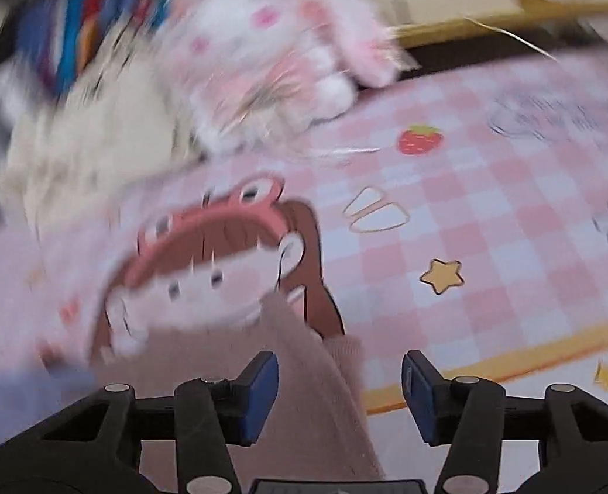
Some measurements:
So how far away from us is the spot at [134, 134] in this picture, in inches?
16.4 in
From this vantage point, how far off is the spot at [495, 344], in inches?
8.1 in
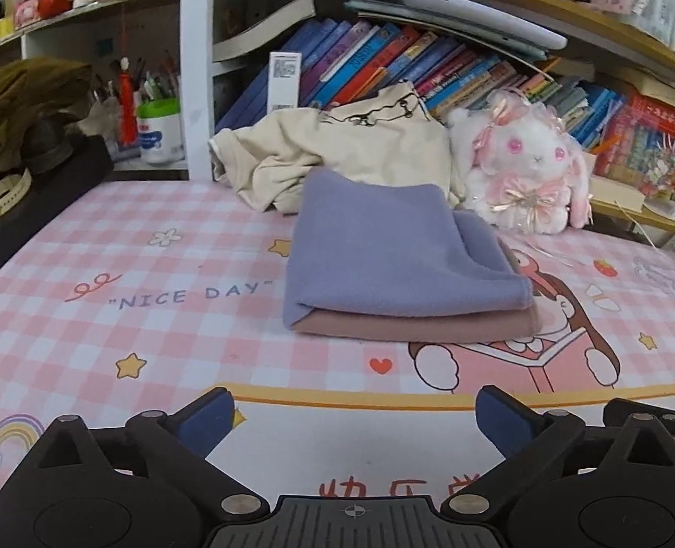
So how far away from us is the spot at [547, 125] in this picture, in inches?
15.6 in
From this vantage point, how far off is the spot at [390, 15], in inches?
17.3 in
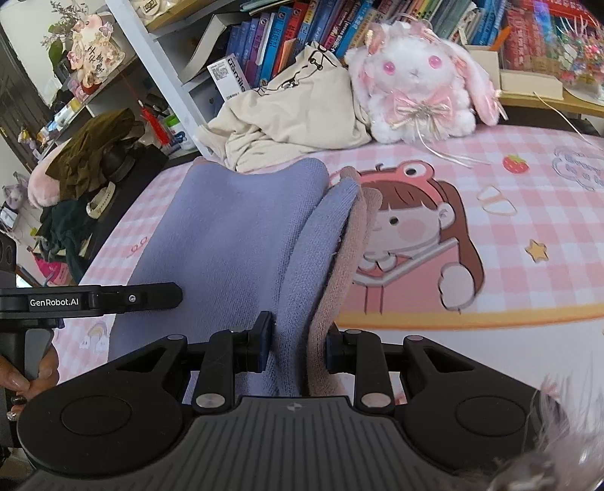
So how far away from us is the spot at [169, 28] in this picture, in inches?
15.9 in
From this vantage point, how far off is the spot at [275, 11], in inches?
14.3 in
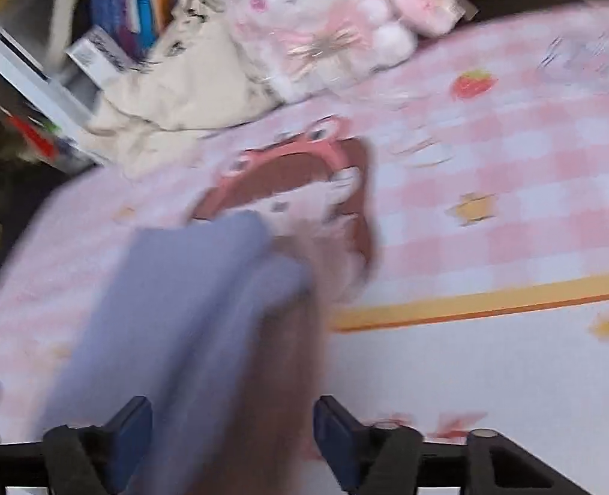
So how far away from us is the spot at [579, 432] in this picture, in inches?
6.0 in
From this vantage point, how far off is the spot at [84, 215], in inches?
23.4 in
